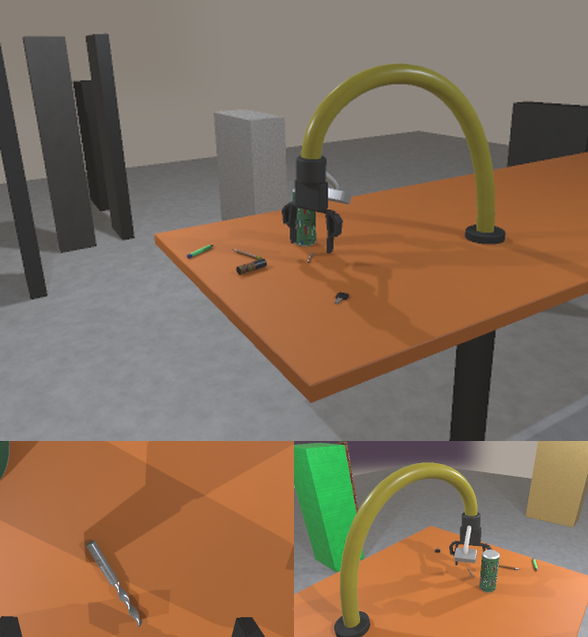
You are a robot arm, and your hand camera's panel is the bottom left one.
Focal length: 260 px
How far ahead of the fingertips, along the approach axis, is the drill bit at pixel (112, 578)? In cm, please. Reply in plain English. Along where the gripper points, the separation between its tips and the drill bit at pixel (112, 578) is 2.5 cm.
